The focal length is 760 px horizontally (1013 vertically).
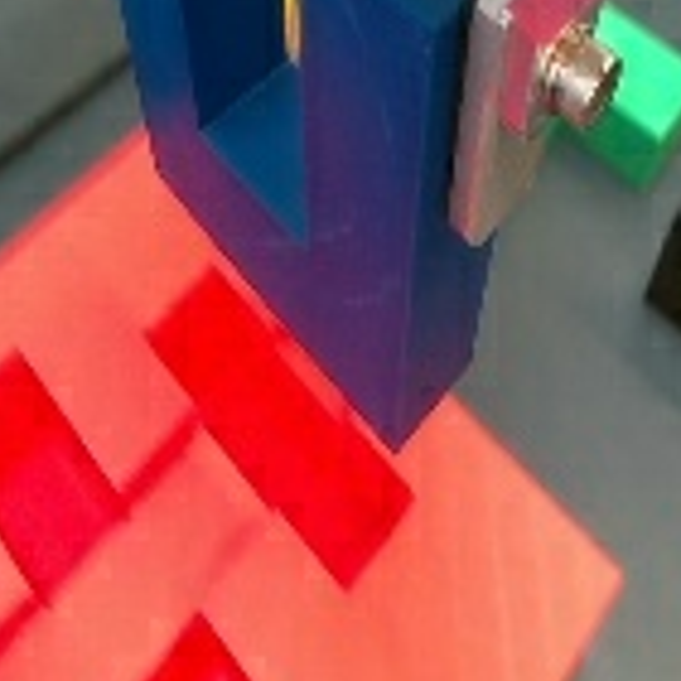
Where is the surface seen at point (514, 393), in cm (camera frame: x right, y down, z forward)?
(7.6, 1.7, 32.9)

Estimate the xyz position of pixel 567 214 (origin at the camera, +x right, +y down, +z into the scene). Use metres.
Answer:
(0.113, -0.047, 0.369)

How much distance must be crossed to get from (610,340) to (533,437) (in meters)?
0.054

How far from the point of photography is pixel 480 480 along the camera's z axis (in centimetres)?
25.5

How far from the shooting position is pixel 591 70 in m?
0.113

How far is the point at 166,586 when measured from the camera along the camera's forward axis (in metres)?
0.254

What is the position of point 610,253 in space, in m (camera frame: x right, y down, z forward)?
(0.130, -0.031, 0.358)

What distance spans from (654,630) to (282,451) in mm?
149

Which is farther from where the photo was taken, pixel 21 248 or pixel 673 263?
pixel 673 263

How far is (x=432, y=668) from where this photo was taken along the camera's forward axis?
9.10 inches

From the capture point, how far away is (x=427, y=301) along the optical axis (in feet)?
0.537

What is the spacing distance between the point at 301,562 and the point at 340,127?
0.131 metres

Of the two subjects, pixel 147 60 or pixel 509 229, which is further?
pixel 509 229

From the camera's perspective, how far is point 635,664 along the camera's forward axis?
11.07 inches

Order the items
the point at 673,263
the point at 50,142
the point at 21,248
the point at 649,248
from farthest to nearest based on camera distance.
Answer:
the point at 50,142 > the point at 649,248 > the point at 673,263 > the point at 21,248

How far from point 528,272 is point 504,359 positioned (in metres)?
0.040

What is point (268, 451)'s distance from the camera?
271mm

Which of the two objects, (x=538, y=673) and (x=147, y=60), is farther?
(x=538, y=673)

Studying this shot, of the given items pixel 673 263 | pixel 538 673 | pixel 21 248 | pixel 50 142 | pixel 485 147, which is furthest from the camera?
pixel 50 142

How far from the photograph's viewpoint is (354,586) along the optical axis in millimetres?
243

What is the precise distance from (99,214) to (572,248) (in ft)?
0.708

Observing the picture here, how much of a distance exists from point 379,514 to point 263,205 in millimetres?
100

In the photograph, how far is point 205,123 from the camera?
0.663 ft
